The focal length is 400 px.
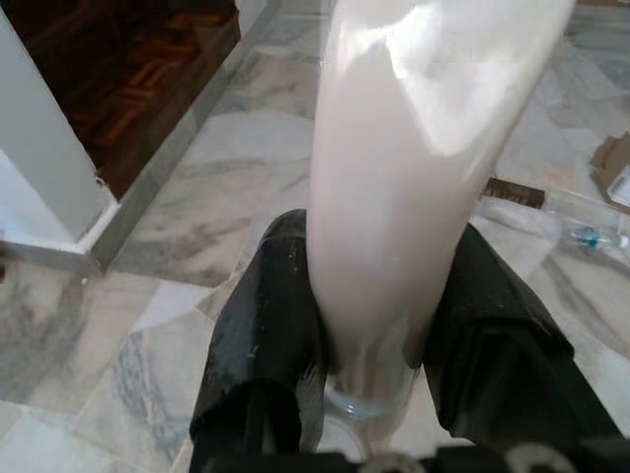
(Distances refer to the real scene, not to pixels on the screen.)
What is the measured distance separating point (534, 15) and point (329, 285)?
5.5 cm

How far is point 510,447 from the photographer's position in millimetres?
77

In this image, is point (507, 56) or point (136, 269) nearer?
point (507, 56)

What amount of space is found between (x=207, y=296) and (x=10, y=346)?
42.1cm

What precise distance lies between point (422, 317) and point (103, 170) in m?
1.00

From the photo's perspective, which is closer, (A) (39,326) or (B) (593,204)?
(A) (39,326)

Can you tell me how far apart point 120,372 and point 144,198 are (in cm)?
45.7

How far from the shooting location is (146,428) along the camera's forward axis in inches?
29.44

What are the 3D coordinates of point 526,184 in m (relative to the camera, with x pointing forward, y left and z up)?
(1.133, -0.599, 0.137)

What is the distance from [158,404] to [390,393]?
0.82m

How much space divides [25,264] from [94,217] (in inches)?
9.50

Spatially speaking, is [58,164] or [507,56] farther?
[58,164]

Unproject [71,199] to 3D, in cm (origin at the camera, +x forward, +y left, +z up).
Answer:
(83.9, 52.3, 7.0)

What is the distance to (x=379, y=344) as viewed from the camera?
6.5 cm

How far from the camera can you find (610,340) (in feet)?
2.77

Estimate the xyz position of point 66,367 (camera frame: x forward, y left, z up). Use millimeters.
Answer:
(816, 519, -278)

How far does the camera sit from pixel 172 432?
0.74 meters

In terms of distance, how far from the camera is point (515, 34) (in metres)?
0.07

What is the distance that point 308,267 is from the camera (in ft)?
0.21

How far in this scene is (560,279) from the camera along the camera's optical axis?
93.4cm

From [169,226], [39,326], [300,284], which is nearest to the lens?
[300,284]

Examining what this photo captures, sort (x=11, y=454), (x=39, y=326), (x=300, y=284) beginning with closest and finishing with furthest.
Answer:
1. (x=300, y=284)
2. (x=11, y=454)
3. (x=39, y=326)

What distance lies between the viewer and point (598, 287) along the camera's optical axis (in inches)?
36.23
